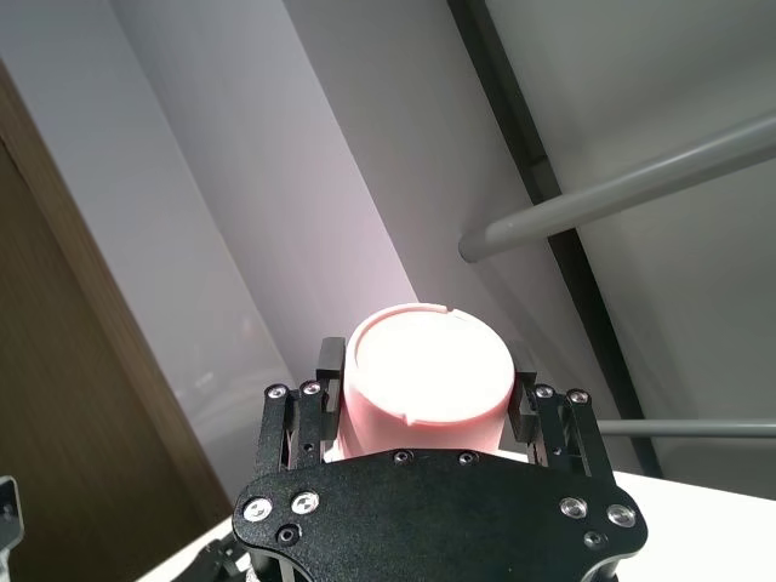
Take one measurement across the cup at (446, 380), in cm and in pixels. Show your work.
Real size ≈ 5.4 cm
Opposite edges: (343, 380), (514, 380)
Size in the image = 514 - 343 = 171 px
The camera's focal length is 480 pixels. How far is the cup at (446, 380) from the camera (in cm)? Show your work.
Distance from the camera = focal length · real size / size in the image = 480 · 5.4 / 171 = 15.2 cm
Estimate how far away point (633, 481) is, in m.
0.425
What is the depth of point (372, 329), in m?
0.163
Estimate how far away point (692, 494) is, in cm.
38.2
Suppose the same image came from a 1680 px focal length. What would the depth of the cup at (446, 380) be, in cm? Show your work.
Distance from the camera = focal length · real size / size in the image = 1680 · 5.4 / 171 = 53.1 cm
